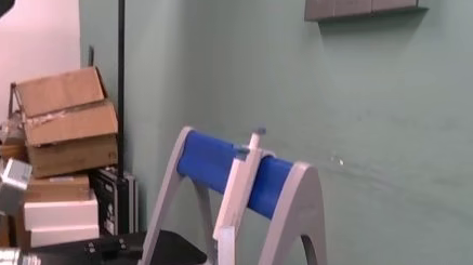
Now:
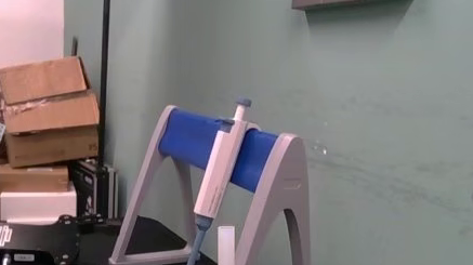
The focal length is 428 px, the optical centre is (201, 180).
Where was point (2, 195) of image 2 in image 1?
[26, 205]
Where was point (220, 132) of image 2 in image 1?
[236, 160]
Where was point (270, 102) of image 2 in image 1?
[285, 112]
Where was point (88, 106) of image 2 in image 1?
[106, 115]
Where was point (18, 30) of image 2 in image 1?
[36, 42]
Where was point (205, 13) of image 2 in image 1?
[218, 24]
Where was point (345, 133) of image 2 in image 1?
[361, 144]
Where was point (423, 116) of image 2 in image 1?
[439, 128]
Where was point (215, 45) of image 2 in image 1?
[229, 56]
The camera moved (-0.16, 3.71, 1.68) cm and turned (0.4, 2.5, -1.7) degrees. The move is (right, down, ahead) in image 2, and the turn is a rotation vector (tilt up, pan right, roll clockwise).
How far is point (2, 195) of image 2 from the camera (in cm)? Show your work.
In image 1: (26, 205)
Lens distortion: small
With the camera's turn undone = (26, 205) rotated by (-0.4, -2.5, 1.7) degrees = (3, 203)
Parallax in y = 203 − 195 = 8 px, too small to triangulate
Estimated depth ≈ 171.0 cm
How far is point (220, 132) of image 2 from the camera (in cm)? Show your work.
In image 1: (236, 160)
Lens distortion: small
With the camera's turn undone = (236, 160) rotated by (-0.4, -2.5, 1.7) degrees = (218, 164)
Parallax in y = 164 − 132 = 32 px
Pixels from centre = 164 − 180 = -16 px
Depth = (focal length × move down − pixels from centre × move ahead) / parallax = (428 × 3.71 − (-16) × 1.68) / 32 = (1587.88 − (-26.88)) / 32 = 1614.76 / 32 = 50.5 cm
